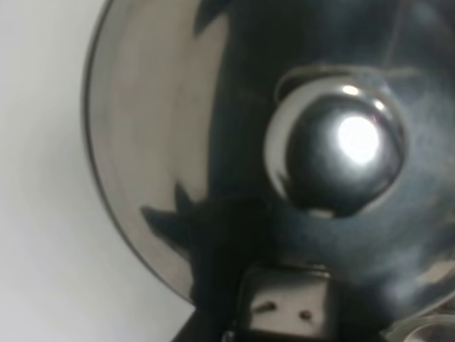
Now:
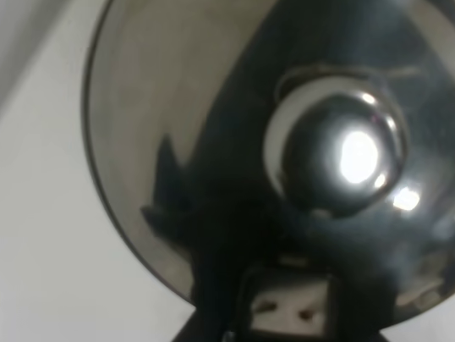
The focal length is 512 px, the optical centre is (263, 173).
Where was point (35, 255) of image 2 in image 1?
out of view
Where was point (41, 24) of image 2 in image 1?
out of view
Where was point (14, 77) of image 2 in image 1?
out of view
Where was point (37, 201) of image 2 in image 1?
out of view
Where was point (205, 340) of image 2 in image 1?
on the gripper
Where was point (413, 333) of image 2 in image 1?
out of view
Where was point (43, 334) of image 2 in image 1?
out of view
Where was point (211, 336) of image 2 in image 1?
on the gripper
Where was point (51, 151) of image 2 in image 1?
out of view
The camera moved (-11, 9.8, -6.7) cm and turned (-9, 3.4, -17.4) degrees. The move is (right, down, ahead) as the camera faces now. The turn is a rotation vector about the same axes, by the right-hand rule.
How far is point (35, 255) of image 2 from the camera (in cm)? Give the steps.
In image 1: out of view, so can't triangulate
Depth ≈ 37.4 cm
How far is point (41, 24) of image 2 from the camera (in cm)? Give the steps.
In image 1: out of view, so can't triangulate
Depth ≈ 36.8 cm
